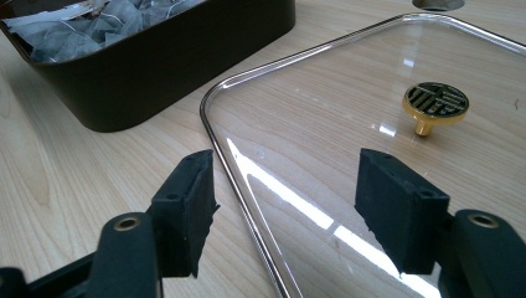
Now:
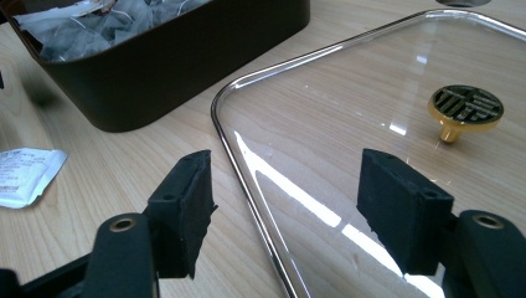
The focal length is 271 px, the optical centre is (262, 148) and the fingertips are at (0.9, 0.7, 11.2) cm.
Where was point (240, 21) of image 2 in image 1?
[227, 24]
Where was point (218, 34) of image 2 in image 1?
[207, 36]
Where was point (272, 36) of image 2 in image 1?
[259, 38]
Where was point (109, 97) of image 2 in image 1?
[100, 97]
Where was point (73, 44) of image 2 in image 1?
[64, 46]
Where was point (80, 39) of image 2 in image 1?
[70, 41]
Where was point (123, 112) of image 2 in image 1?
[114, 112]
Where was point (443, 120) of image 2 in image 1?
[416, 115]
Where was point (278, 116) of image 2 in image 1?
[265, 114]
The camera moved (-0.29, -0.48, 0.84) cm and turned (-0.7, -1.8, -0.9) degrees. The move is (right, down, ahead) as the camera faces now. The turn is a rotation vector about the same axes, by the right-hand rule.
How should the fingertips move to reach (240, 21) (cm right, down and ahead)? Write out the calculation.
Same point in image 1: (227, 24)
Lens distortion: small
Corrected for the turn = (227, 24) rotated by (0.7, 1.8, 0.9) degrees = (237, 20)
Parallax in x = 237 - 240 = -3 px, too small to triangulate
Depth by eye ≈ 22.1 cm
Right of the camera = (x - centre x) * depth / focal length = (240 - 262) * 22.1 / 271 = -1.8 cm
Down from the camera = (y - centre y) * depth / focal length = (21 - 148) * 22.1 / 271 = -10.4 cm
From the fingertips = (right, down, depth) - fingertips = (-1.8, -10.4, 22.1) - (0.9, 0.7, 11.2) = (-2.7, -11.1, 10.9) cm
Between the fingers? no
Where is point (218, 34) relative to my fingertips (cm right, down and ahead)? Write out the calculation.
Same point in image 1: (207, 36)
Lens distortion: small
Corrected for the turn = (207, 36) rotated by (0.7, 1.8, 0.9) degrees = (217, 32)
Parallax in y = 32 - 34 = -2 px, too small to triangulate
Depth by eye ≈ 21.4 cm
Right of the camera = (x - centre x) * depth / focal length = (218 - 262) * 21.4 / 271 = -3.5 cm
Down from the camera = (y - centre y) * depth / focal length = (34 - 148) * 21.4 / 271 = -9.0 cm
From the fingertips = (right, down, depth) - fingertips = (-3.5, -9.0, 21.4) - (0.9, 0.7, 11.2) = (-4.4, -9.7, 10.2) cm
Between the fingers? no
